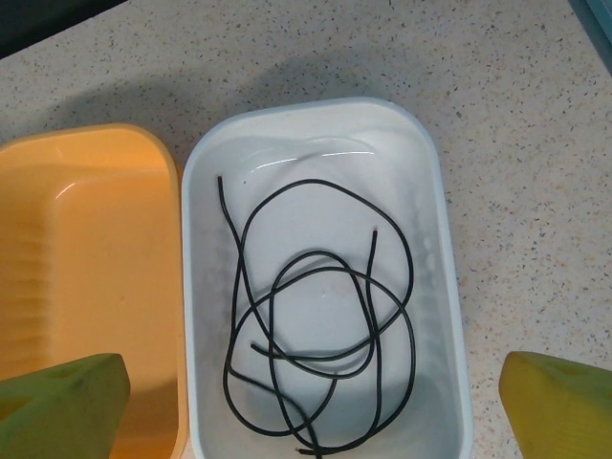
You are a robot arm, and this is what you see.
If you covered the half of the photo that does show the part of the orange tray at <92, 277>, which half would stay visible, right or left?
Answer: right
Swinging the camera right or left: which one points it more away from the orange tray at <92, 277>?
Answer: right
